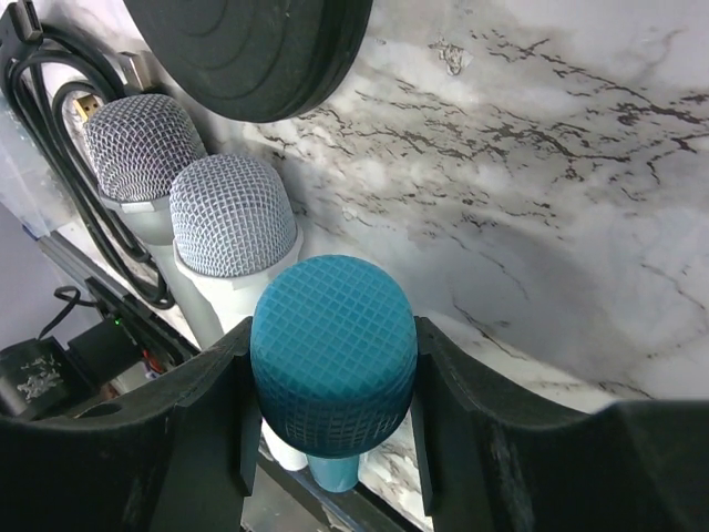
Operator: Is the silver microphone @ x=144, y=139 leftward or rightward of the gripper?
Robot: The silver microphone @ x=144, y=139? left.
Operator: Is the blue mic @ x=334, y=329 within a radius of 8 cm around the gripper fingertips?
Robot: yes
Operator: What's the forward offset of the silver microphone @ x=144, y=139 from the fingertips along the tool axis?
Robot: Approximately 2.4 in.
